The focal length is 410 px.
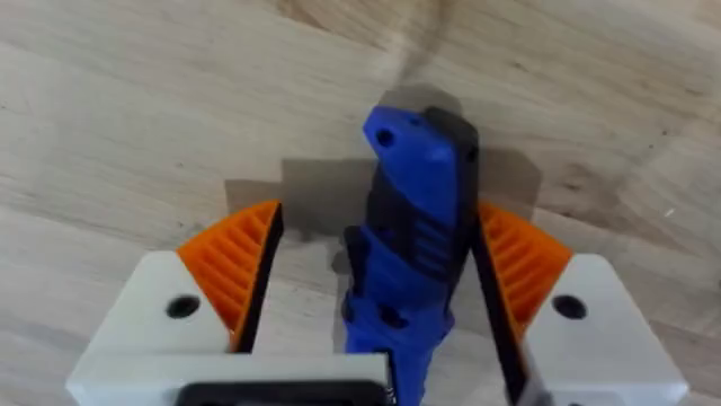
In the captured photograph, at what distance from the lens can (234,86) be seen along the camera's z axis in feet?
0.577

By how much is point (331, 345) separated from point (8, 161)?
0.656 ft

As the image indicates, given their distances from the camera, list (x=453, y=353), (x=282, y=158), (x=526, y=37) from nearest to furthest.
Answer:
1. (x=526, y=37)
2. (x=282, y=158)
3. (x=453, y=353)

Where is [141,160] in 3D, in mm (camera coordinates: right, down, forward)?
(-108, -18, 199)

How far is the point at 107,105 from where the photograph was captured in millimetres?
186

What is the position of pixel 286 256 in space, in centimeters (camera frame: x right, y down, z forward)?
(-4.2, 3.2, 22.3)

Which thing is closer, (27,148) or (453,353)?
(27,148)

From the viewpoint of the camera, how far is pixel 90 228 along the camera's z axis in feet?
0.728

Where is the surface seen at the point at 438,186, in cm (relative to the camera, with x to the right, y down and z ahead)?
(3.2, -0.5, 17.8)

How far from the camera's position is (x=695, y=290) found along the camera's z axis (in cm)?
22.1

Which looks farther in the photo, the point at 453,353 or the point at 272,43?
the point at 453,353

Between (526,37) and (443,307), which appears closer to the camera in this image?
(526,37)

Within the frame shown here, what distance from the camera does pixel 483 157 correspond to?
0.606ft

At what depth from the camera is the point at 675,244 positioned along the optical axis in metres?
0.205

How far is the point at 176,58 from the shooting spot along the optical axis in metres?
0.171

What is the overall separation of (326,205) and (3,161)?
6.40 inches

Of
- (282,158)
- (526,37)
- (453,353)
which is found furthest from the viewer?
(453,353)

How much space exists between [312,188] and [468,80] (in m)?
0.086

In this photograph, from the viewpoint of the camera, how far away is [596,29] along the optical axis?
15.7 cm

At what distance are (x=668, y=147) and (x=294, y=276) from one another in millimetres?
191

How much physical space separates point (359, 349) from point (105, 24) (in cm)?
18.5

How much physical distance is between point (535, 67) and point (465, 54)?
2.9cm

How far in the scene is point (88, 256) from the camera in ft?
0.766
